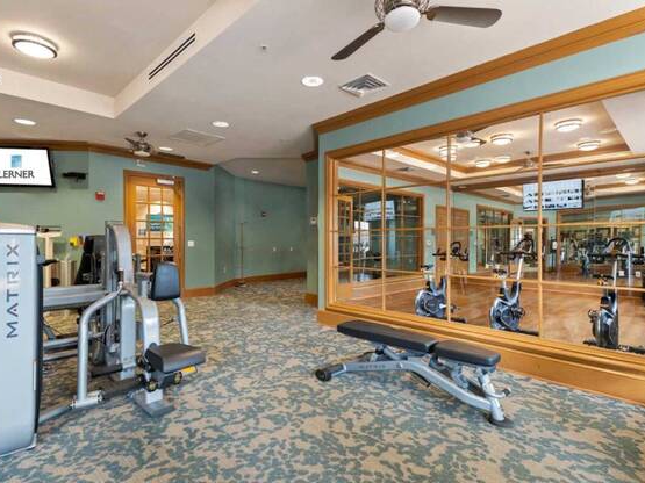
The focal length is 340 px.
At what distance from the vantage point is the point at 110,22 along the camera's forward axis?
9.53 ft

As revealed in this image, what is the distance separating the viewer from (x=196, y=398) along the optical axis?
2603mm

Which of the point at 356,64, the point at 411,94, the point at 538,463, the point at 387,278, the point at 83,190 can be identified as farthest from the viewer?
the point at 387,278

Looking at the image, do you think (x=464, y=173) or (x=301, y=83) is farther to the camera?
(x=464, y=173)

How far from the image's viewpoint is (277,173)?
844cm

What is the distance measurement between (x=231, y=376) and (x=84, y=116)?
12.9 ft

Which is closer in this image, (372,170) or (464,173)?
(372,170)

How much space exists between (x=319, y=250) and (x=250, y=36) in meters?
2.97

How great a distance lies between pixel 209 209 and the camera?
24.3ft

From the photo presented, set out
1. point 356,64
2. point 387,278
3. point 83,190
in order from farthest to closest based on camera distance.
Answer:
point 387,278 > point 83,190 > point 356,64

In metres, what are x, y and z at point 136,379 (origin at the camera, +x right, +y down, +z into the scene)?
(-1.41, 1.05, 2.59)

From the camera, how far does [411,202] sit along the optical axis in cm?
857

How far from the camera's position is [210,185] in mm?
7414

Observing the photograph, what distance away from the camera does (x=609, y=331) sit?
3.30 m

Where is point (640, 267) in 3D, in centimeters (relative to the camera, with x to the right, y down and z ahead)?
(496, 41, 523)

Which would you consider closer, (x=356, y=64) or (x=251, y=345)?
(x=356, y=64)

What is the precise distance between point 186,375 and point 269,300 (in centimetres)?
367

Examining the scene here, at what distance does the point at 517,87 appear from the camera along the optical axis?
306cm

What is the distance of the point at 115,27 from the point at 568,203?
4899mm

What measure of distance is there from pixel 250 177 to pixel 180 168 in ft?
7.38

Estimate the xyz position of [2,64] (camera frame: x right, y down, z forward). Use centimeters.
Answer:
(-337, -187, 360)

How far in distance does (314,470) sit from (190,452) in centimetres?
74

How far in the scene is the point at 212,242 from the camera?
7.37m
